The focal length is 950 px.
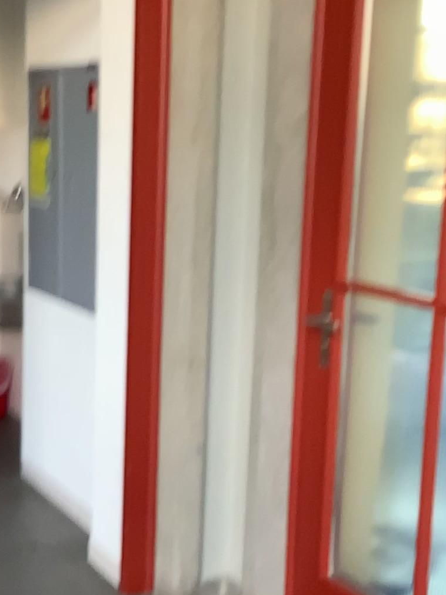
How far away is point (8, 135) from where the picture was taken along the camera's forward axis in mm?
4936

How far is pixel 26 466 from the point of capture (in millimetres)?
4092

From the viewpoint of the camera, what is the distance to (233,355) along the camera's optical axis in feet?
9.94

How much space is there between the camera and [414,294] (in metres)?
2.76

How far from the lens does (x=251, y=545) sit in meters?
3.05

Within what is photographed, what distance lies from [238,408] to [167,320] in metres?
0.38

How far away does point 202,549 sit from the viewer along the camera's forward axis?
309cm

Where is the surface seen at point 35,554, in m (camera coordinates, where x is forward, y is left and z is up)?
(3.32, 0.66, -0.90)

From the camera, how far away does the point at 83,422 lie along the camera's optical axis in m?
3.52

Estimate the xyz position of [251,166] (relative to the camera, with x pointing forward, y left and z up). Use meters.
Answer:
(2.94, -0.09, 0.40)

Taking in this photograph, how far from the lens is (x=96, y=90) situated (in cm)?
328

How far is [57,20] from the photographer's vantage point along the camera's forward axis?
11.9 feet

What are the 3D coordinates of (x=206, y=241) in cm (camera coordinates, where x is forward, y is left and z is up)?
(294, 5, 17)

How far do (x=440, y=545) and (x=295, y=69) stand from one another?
1.40 metres
